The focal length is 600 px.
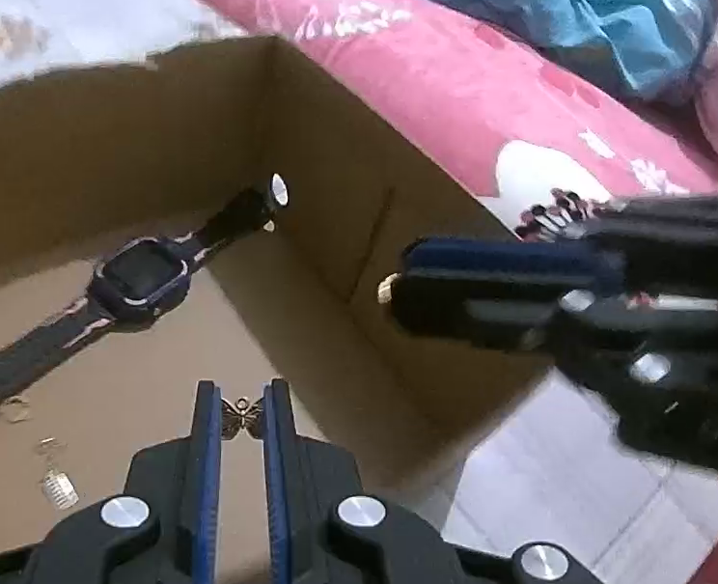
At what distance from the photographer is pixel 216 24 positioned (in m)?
0.482

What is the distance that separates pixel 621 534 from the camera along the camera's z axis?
0.896 ft

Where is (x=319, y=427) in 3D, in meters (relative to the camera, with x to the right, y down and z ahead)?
(-0.017, 0.063, 0.274)

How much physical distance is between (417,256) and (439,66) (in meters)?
0.389

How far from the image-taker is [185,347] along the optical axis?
0.917ft

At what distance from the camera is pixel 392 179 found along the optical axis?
264 millimetres

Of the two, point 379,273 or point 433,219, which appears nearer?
point 433,219

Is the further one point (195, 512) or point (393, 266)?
point (393, 266)

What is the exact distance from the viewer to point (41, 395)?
23.7 centimetres

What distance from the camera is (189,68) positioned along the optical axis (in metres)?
0.267

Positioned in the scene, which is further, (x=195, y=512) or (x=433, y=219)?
(x=433, y=219)

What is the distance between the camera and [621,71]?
0.591 metres

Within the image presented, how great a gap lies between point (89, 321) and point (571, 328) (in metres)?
0.224

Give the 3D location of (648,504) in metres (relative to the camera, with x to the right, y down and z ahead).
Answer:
(0.162, 0.115, 0.282)

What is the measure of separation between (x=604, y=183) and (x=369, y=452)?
11.94 inches

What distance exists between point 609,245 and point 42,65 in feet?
1.481

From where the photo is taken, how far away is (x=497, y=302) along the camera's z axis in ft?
0.450

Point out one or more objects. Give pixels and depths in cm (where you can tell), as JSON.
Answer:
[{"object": "pink bed", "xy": [430, 66], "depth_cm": 48.7}, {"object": "small silver earring", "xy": [56, 486], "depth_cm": 21.3}, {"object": "dark smartwatch", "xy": [143, 283], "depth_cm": 27.7}, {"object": "small gold butterfly earring", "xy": [239, 410]}]
